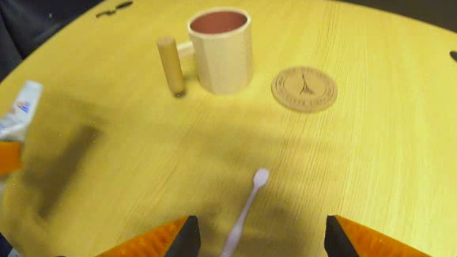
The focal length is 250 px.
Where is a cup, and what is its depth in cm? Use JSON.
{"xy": [219, 44], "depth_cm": 27.4}
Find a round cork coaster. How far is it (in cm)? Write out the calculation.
Location: (304, 88)
Opposite edges: (272, 89), (336, 89)
Apparent span = 336 - 272 = 64 px
Actual span: about 8.9 cm
Depth = focal length * actual span / apparent span = 250 * 8.9 / 64 = 34.8 cm
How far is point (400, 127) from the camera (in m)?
0.28
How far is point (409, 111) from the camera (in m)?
0.30
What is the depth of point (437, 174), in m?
0.23
